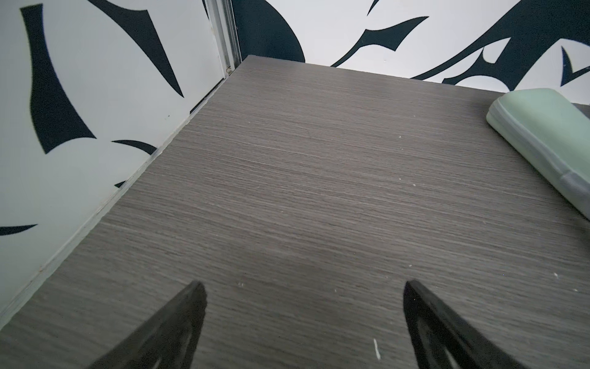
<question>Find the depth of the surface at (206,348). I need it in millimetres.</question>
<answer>127 millimetres</answer>
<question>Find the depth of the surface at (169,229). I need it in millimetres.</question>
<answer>179 millimetres</answer>
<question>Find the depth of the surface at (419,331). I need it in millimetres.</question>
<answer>84 millimetres</answer>
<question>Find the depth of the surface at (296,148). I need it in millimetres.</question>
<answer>250 millimetres</answer>
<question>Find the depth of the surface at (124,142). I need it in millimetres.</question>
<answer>275 millimetres</answer>
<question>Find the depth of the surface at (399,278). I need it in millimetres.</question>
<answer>158 millimetres</answer>
